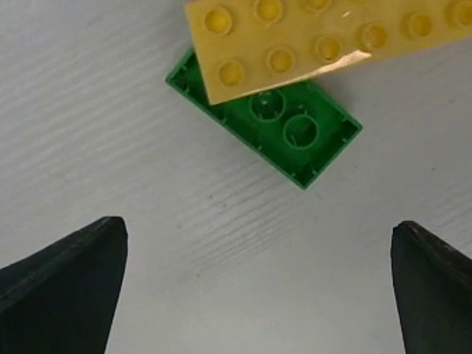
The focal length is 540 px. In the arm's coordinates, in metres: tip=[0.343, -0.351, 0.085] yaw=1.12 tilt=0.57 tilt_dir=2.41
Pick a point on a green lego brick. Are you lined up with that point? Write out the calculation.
Green lego brick: at (290, 125)
Spot straight below the gripper: (234, 163)
Error right in the picture ≈ 0.020 m
Error up in the picture ≈ 0.016 m
Picture right, in the arm's axes = (cos(yaw), sin(yaw)) = (cos(1.12), sin(1.12)) = (0.436, 0.900)
Picture up, in the arm's axes = (-sin(yaw), cos(yaw)) = (-0.900, 0.436)
Move = error right * picture right + error up * picture up = 0.020 * (0.436, 0.900) + 0.016 * (-0.900, 0.436) = (-0.006, 0.025) m
New position = tip + move = (0.343, -0.351) + (-0.006, 0.025) = (0.337, -0.326) m
Distance to move = sqrt((-0.006)^2 + 0.025^2) = 0.026 m
Lined up (within 0.02 m)? 0.026 >= 0.02, so no
